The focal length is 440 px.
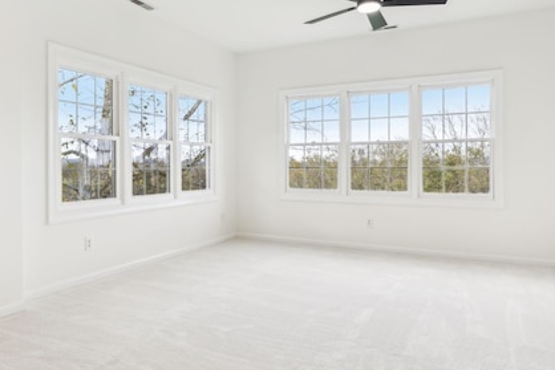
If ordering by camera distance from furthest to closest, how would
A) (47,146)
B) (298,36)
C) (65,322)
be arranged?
(298,36) → (47,146) → (65,322)

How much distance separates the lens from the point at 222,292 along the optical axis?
12.9ft

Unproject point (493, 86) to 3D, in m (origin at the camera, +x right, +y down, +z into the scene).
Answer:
(2.52, -1.16, 5.40)

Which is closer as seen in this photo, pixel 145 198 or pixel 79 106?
pixel 79 106

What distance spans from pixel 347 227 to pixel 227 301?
2.78 metres

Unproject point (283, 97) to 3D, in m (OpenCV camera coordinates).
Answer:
(0.07, -1.28, 6.42)

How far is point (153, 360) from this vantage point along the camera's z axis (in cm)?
258

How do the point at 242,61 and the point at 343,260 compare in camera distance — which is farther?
the point at 242,61

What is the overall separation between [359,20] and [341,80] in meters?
0.99

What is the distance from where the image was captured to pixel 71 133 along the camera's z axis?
3.99m

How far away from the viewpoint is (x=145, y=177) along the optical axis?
16.4ft

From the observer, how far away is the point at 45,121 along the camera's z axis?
3.72 meters

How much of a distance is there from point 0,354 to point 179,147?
3.30m

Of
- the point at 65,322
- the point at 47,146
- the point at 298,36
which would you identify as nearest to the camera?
the point at 65,322

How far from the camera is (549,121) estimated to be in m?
5.15

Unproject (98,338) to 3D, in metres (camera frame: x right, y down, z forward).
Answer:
(-1.19, 1.02, 2.85)

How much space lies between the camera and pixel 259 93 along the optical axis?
6559mm

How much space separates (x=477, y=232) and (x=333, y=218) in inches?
68.6

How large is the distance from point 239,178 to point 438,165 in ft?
9.19

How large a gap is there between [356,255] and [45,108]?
390cm

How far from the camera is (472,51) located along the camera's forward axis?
17.8 feet

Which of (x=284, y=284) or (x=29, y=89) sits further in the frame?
(x=284, y=284)

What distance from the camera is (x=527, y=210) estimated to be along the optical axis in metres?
5.28
